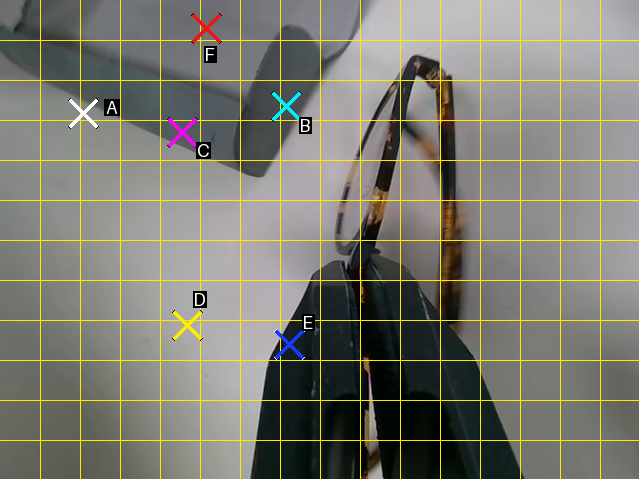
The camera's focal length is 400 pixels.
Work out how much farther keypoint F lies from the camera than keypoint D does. 0.048 meters.
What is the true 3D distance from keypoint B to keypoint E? 0.119 meters.
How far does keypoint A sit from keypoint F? 0.076 meters.
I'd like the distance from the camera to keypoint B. 0.161 meters.
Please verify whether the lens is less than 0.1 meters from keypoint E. Yes.
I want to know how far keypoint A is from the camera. 0.199 meters.
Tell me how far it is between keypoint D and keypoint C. 0.076 meters.
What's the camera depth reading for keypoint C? 0.157 meters.
